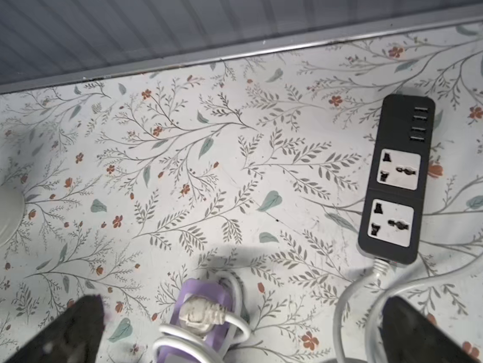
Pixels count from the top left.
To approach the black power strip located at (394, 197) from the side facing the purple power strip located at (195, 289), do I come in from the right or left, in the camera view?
left
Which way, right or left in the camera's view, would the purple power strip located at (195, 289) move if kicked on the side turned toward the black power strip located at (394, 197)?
left
